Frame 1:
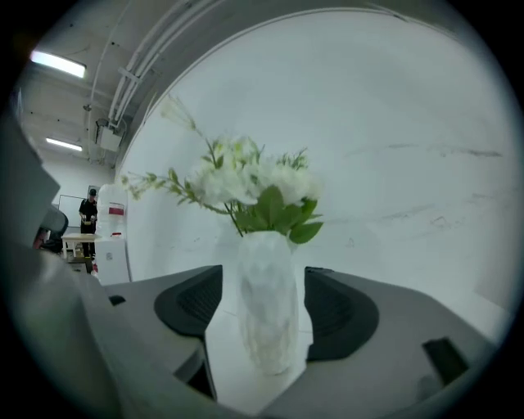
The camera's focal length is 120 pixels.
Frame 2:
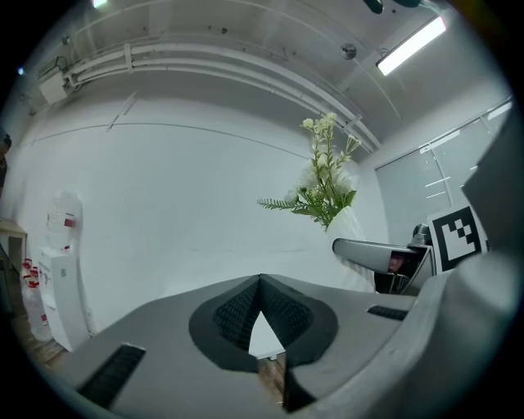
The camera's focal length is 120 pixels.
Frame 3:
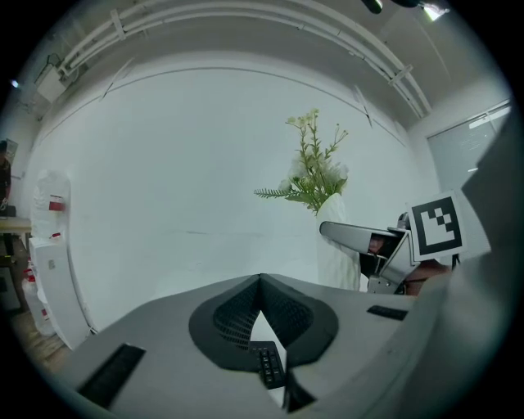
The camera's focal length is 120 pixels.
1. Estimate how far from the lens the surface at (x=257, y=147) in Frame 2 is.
1332 mm
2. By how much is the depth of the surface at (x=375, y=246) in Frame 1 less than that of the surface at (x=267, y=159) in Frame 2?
1199 mm
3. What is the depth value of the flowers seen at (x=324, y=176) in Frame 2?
190 mm
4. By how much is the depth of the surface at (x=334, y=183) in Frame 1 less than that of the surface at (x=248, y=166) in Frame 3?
398 mm
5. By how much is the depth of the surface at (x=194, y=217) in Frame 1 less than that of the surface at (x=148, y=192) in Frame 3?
162 mm
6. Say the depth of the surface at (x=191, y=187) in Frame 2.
970 mm
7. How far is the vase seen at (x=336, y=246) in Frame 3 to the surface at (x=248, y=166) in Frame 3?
520 mm
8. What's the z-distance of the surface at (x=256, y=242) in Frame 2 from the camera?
1067 mm
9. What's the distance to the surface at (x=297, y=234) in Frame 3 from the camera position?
593 mm
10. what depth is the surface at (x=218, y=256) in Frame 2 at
924 mm
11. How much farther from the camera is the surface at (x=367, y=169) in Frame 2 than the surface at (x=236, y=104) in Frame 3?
1537 mm
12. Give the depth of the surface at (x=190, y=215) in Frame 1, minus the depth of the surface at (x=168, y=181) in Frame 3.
-182 mm
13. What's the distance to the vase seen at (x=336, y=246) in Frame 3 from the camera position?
177 mm
